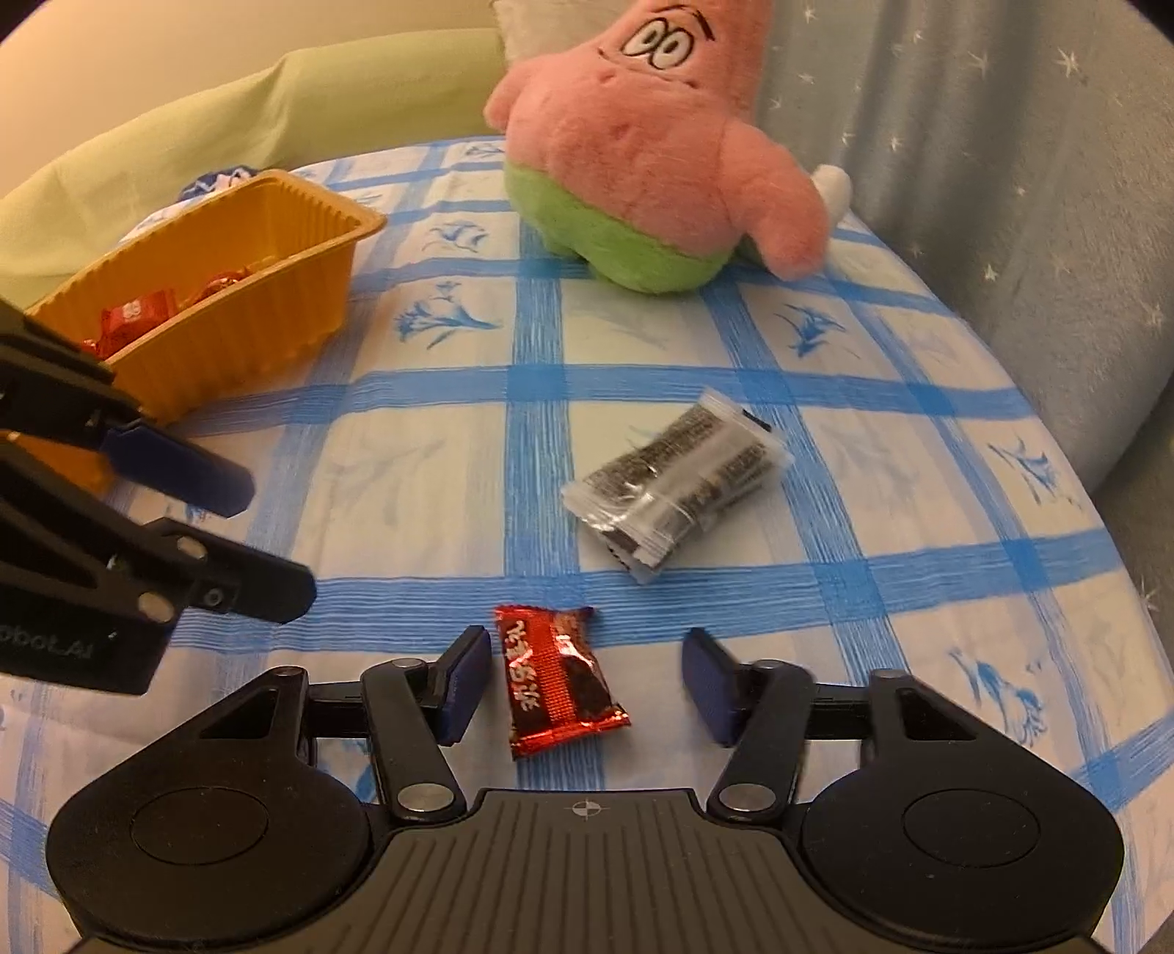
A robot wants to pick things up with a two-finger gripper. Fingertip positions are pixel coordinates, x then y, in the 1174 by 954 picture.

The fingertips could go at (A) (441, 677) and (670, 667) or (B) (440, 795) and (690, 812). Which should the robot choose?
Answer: A

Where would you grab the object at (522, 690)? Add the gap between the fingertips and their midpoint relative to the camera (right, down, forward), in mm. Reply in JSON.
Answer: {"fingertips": [[472, 690], [638, 669]], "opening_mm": 51, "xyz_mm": [-9, 52, 160]}

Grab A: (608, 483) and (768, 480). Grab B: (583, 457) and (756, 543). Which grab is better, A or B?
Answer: B

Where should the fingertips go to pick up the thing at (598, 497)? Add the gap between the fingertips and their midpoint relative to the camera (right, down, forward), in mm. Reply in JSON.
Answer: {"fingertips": [[627, 444], [743, 539]], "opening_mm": 61, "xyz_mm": [37, -7, 208]}

